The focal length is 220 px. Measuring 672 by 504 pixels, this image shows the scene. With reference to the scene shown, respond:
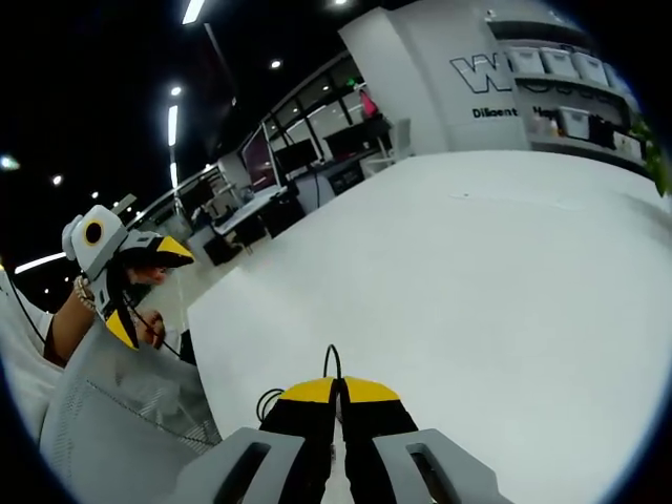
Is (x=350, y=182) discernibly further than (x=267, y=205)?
Yes

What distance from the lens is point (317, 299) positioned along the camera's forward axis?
310 millimetres

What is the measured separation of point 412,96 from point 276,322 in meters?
2.305

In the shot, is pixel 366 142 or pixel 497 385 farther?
pixel 366 142

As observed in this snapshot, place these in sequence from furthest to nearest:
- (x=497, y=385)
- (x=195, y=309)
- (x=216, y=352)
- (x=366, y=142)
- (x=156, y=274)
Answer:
1. (x=366, y=142)
2. (x=195, y=309)
3. (x=216, y=352)
4. (x=156, y=274)
5. (x=497, y=385)

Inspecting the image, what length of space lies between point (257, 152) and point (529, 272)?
830mm

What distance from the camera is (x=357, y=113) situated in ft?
9.538

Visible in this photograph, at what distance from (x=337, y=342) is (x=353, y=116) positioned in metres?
3.709

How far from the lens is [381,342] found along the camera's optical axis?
0.211 m

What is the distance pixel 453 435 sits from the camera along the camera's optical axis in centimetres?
11.0

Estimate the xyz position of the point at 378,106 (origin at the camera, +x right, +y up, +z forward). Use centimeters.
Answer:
(41.8, 169.7, 188.5)

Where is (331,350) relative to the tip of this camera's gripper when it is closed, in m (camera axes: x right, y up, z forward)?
(-0.012, -0.027, 0.100)

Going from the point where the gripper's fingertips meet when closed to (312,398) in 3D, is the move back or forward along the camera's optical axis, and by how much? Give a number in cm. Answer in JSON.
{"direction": "back", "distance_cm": 4.9}

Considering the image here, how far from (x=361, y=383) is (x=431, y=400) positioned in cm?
9.2

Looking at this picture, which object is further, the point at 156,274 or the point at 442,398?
the point at 156,274

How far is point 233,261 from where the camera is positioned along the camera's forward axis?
3215 millimetres

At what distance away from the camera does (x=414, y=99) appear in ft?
5.264

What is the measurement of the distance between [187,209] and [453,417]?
387.8cm

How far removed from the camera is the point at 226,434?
0.165m

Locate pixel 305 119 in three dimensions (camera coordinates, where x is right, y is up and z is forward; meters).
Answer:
(-0.641, 2.785, 3.498)

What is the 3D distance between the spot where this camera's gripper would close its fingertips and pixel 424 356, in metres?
0.092

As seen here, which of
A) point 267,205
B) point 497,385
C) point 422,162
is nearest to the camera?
point 497,385

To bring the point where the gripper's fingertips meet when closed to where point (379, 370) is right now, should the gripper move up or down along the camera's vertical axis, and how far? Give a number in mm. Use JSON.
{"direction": "down", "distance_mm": 33}

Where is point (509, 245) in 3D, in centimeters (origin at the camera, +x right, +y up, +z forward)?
(23.6, 3.0, 24.1)

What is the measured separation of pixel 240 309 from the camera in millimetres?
372

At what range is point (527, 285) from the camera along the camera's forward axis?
180 millimetres

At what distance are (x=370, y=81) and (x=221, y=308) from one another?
250.6 centimetres
